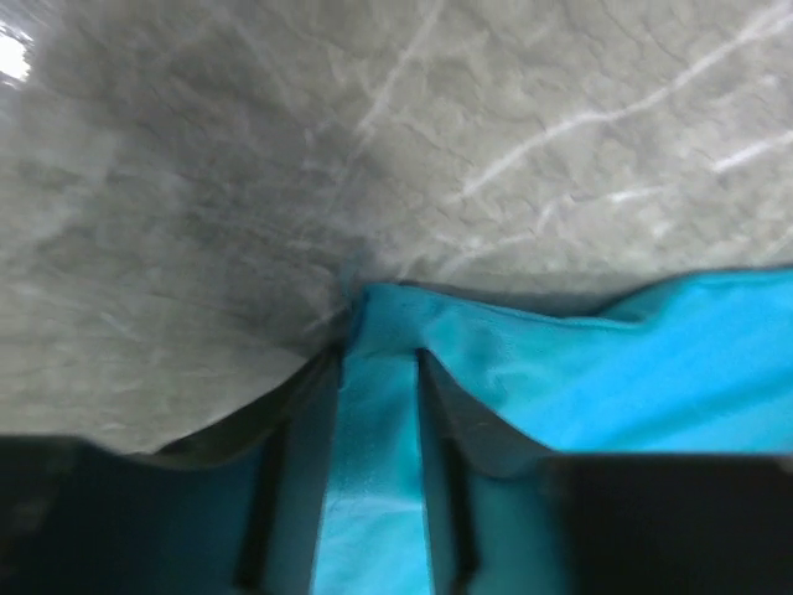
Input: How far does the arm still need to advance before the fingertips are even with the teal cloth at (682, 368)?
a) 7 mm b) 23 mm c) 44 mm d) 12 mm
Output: c) 44 mm
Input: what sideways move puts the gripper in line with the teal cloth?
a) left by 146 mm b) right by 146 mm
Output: b) right by 146 mm
